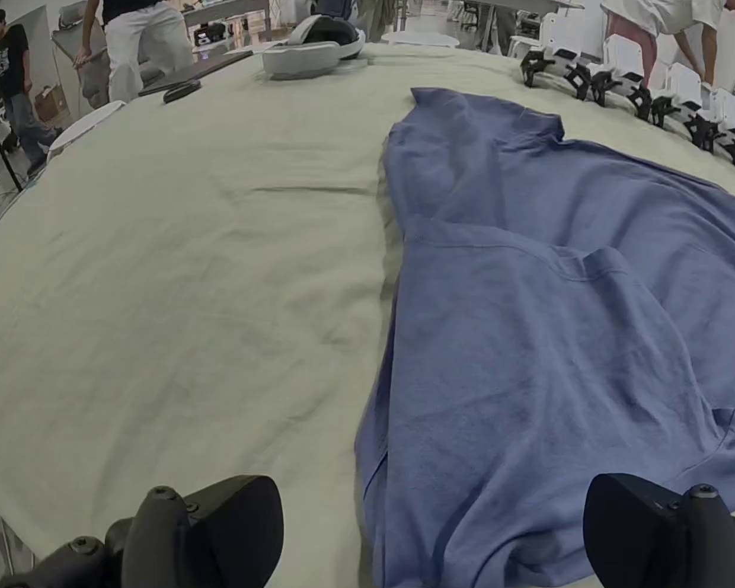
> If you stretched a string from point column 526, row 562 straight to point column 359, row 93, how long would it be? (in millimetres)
About 572 millimetres, straight-line.
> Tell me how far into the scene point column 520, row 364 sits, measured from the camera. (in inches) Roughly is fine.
Approximately 6 inches.
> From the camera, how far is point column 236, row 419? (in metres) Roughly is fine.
Approximately 0.16 metres.
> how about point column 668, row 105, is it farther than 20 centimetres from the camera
Yes
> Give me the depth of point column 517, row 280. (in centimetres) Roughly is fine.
Roughly 17 centimetres.
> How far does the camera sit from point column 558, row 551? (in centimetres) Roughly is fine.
About 9 centimetres.
